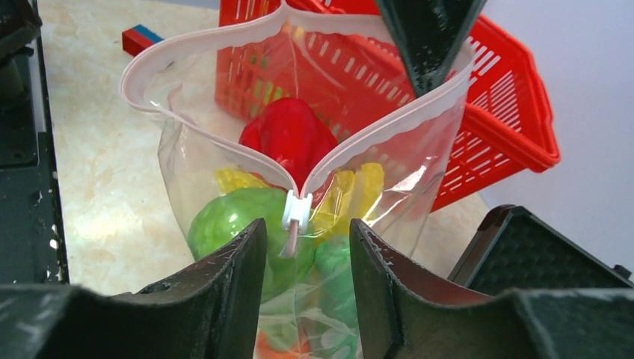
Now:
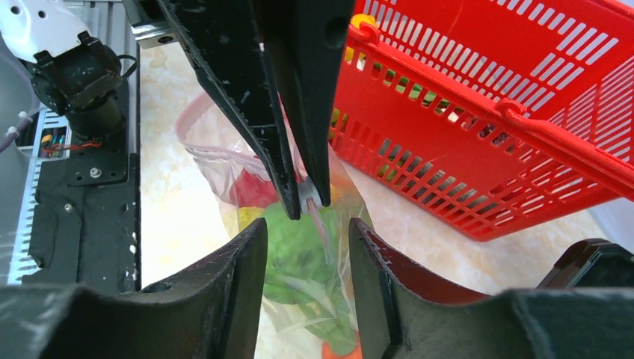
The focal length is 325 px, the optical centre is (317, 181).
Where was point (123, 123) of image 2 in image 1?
[26, 95]
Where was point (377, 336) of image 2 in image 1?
on the gripper
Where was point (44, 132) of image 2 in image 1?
out of view
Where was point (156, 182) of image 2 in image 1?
[78, 166]
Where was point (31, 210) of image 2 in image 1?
out of view
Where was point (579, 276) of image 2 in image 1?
[499, 233]
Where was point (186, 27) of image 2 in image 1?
moved
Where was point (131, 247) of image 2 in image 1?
[52, 242]
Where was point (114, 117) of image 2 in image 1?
[16, 86]
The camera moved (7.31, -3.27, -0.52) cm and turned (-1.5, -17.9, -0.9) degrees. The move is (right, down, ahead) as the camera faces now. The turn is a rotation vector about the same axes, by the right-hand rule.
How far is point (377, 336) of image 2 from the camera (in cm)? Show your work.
Match in image 1: it moves with the camera, so can't triangulate
Estimated depth ≈ 8.7 cm
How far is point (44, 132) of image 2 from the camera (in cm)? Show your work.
Match in image 1: out of view, so can't triangulate
Estimated depth ≈ 45.4 cm
